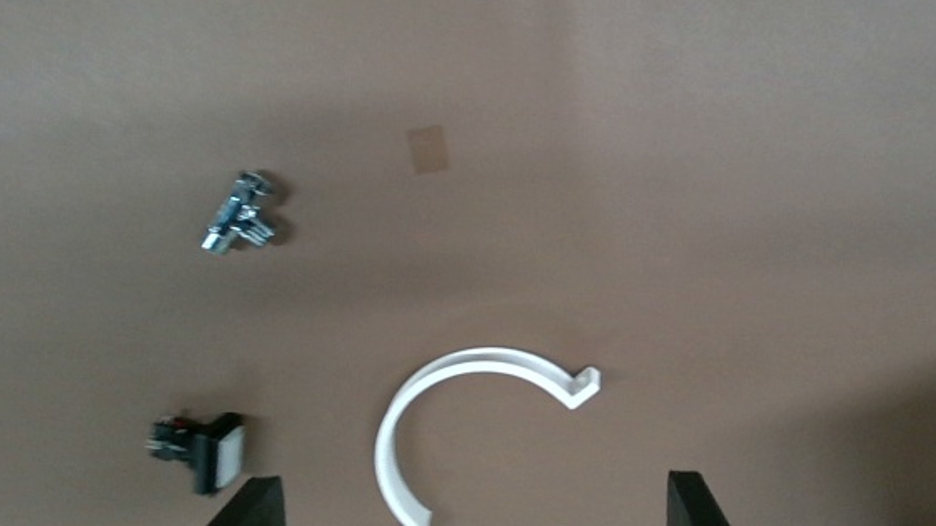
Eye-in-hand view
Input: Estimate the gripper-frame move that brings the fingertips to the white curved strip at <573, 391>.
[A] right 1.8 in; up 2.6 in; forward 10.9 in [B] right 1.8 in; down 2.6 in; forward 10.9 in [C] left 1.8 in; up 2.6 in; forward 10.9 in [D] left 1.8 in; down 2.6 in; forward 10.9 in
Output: B
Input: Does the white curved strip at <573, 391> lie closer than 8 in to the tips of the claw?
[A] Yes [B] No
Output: B
